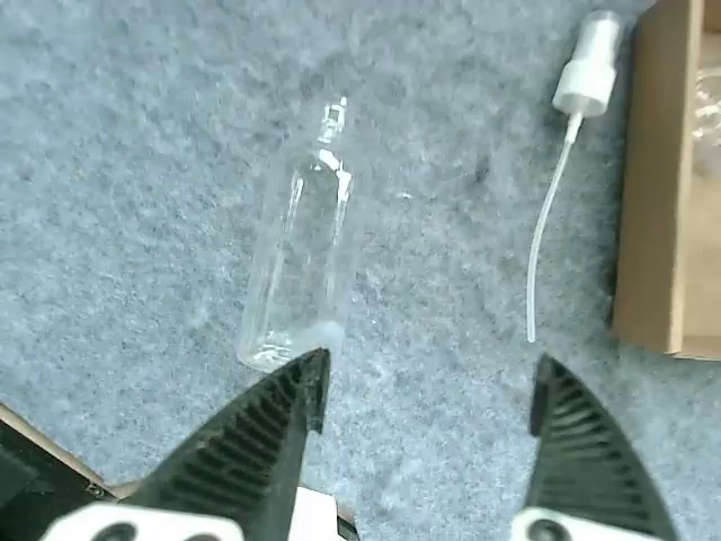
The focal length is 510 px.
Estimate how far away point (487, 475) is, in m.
0.246
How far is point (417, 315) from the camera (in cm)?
23.7
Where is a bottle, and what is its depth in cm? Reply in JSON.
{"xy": [304, 258], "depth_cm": 23.1}
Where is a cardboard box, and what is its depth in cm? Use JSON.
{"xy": [667, 310], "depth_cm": 20.3}
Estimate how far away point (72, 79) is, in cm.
21.6
